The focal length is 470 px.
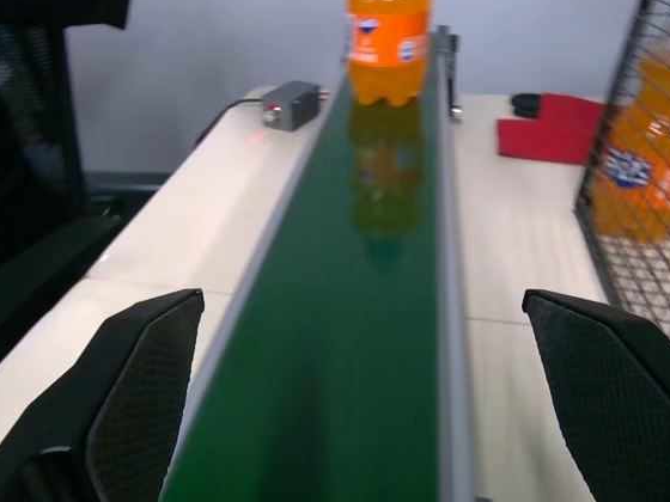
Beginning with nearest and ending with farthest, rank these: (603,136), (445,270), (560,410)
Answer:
(560,410) → (445,270) → (603,136)

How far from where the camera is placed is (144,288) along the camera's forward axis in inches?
13.21

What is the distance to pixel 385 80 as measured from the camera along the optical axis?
1.198ft

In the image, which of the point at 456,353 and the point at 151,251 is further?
the point at 151,251

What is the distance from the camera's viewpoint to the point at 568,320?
0.087 metres

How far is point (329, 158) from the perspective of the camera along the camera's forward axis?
0.305 meters

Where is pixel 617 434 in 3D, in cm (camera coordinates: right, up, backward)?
(4.3, -2.8, -7.2)

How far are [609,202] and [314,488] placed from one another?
0.300 meters

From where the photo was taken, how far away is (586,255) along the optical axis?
330mm

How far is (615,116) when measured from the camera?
317 mm

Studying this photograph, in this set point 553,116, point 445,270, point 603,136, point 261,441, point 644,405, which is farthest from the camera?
point 553,116

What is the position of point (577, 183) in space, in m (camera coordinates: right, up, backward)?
(0.204, 0.057, -0.405)

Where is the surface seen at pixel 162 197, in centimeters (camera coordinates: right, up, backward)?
(-16.2, 5.0, -44.0)

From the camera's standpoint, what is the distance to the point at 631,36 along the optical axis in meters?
0.295

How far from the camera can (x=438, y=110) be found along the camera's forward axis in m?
0.361

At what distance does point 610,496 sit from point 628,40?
310 millimetres

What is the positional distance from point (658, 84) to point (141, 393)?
329mm

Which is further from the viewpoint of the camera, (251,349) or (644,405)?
(251,349)

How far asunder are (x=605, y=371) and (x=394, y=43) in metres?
0.325

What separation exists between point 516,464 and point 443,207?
127 mm

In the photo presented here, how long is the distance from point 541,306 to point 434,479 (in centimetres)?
6.6

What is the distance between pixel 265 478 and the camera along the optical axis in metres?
0.134

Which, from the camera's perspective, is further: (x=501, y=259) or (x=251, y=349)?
(x=501, y=259)
